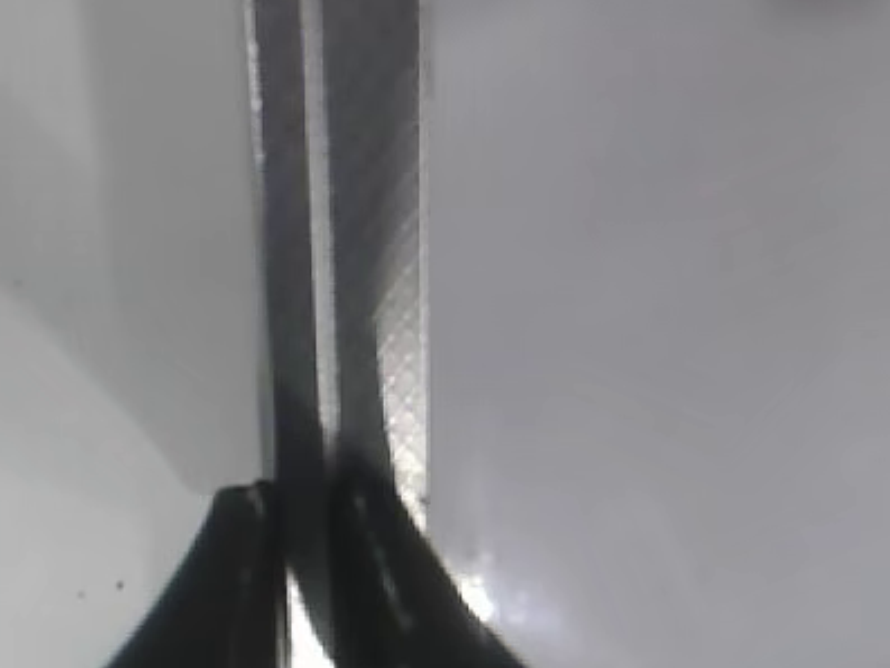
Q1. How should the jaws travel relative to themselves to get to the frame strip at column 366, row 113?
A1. Right: 0.5 centimeters, then up: 5.3 centimeters, then forward: 0.6 centimeters

